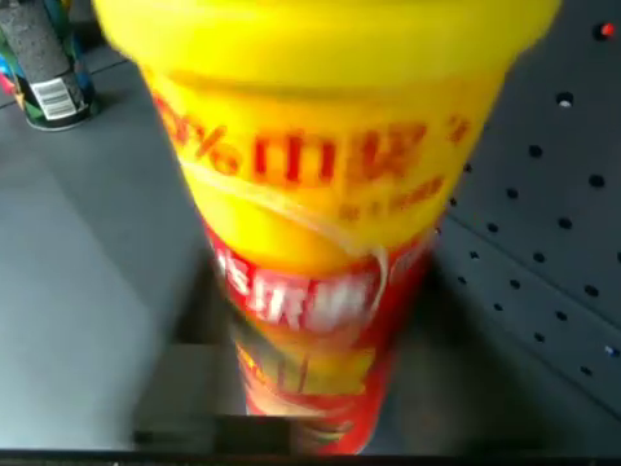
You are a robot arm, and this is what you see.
camera depth of the spot at (84,325) = 0.251 meters.
the spot at (95,53) or the spot at (603,92) nearer camera = The spot at (603,92).
the spot at (137,128) ↔ the spot at (603,92) distance = 0.342 meters.
camera range to the spot at (137,128) = 0.380 meters.
real distance the spot at (527,171) to the spot at (573,431) = 0.135 meters.
viewer distance to the spot at (527,171) = 0.215 meters.
